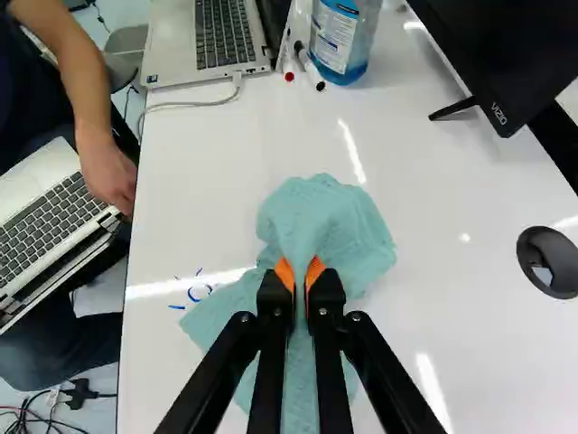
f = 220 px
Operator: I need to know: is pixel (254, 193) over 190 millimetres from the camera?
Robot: Yes
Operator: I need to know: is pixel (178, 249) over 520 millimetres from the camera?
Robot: No
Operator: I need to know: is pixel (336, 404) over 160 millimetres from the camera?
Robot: No
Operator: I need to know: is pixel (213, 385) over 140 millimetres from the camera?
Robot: No
